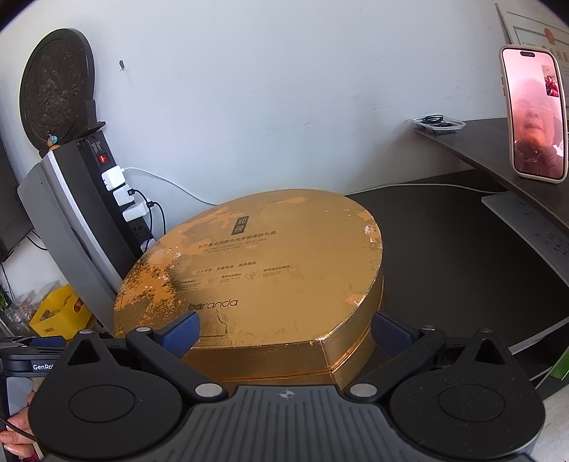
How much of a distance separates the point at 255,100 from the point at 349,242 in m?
0.41

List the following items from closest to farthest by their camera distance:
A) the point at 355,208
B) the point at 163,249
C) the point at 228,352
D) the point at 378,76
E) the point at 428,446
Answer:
1. the point at 428,446
2. the point at 228,352
3. the point at 355,208
4. the point at 163,249
5. the point at 378,76

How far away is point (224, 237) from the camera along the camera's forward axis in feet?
1.21

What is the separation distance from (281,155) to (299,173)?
0.06 meters

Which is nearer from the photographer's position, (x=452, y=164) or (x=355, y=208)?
(x=355, y=208)

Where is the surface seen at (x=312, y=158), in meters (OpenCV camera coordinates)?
(0.054, -0.209, 0.572)

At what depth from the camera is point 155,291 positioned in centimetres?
30.4

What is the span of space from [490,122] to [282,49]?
0.50 m

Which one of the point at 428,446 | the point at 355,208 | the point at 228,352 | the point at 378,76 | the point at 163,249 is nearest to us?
the point at 428,446

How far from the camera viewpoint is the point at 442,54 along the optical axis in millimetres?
392

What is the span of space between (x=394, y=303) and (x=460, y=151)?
255 millimetres

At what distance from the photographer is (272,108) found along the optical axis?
51.1cm

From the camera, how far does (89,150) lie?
454mm

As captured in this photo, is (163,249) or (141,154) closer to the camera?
(163,249)

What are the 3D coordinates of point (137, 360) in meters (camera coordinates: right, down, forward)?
(-0.055, 0.040, 0.079)

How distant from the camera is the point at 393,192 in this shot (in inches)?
22.01

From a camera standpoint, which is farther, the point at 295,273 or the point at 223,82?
the point at 223,82

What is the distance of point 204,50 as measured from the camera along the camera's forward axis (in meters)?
0.43

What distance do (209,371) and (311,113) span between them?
0.52 metres

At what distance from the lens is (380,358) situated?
0.831 ft

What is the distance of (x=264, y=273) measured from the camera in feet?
0.93

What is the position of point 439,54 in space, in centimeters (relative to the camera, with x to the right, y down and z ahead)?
(33.8, -43.8, 39.4)

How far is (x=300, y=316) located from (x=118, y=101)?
2.216 feet
